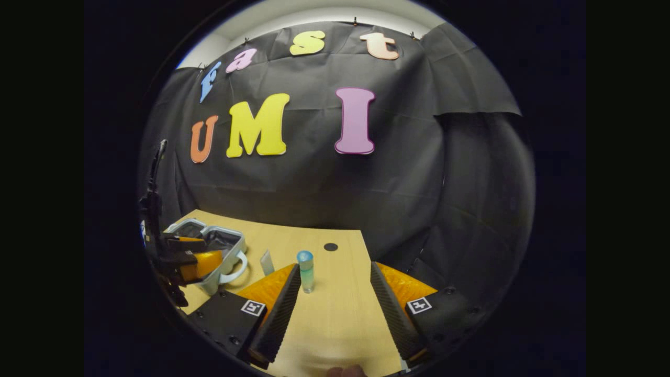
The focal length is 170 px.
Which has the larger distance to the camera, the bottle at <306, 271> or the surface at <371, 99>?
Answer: the surface at <371, 99>
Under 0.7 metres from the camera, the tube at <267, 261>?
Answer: yes
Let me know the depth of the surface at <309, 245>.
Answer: 0.709 metres
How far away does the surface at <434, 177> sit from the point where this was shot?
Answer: 0.759 metres
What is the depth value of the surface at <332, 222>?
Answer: 0.853 metres
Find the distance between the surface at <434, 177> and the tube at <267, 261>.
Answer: 0.839 metres
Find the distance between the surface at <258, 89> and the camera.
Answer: 0.621 metres
